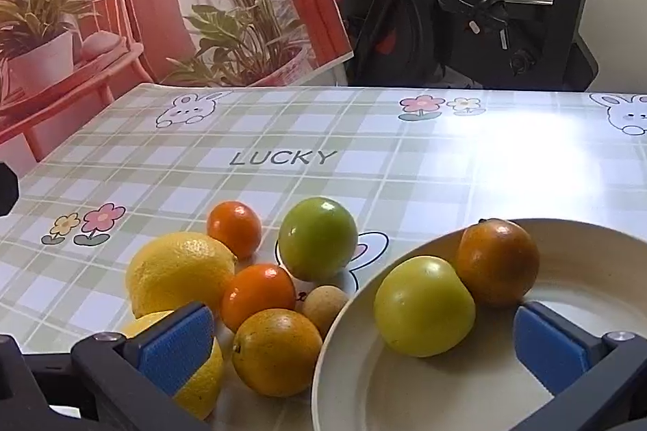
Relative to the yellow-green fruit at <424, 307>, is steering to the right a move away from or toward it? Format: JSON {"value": "toward"}
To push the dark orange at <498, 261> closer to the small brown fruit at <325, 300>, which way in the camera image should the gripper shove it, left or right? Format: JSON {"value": "left"}
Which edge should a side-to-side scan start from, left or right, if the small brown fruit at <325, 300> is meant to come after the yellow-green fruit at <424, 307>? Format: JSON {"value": "right"}
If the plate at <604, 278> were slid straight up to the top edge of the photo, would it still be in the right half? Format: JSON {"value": "yes"}
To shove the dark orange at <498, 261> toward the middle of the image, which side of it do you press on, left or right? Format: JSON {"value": "right"}
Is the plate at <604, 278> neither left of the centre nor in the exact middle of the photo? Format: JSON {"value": "yes"}
